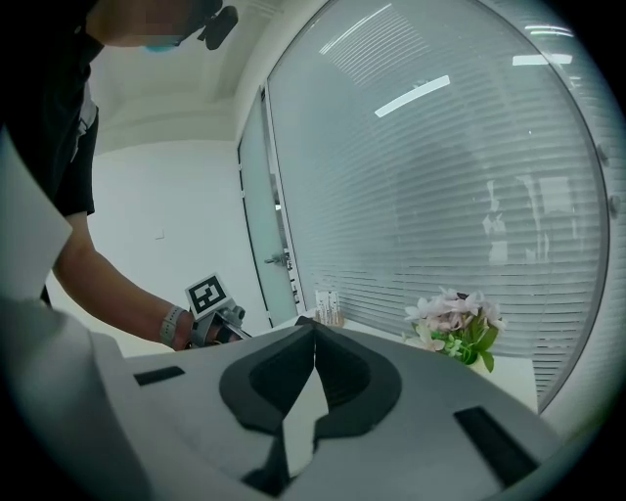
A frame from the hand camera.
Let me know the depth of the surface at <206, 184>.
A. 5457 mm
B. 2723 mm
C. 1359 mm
C
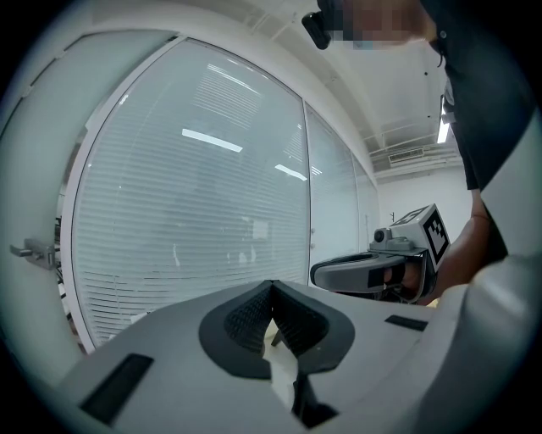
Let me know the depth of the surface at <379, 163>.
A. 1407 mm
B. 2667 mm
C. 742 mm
B
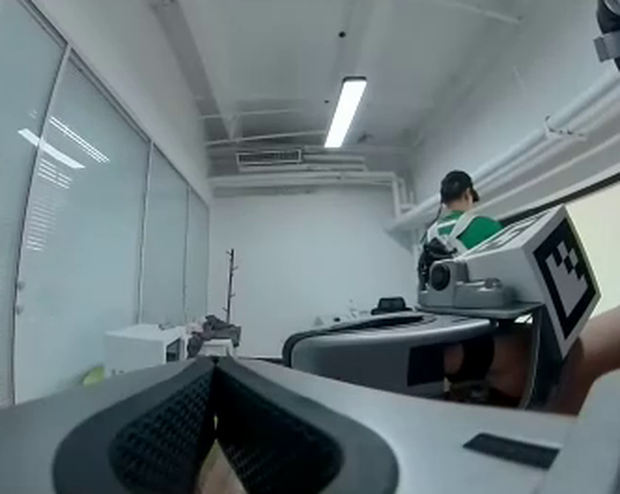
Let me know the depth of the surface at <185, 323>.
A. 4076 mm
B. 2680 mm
B
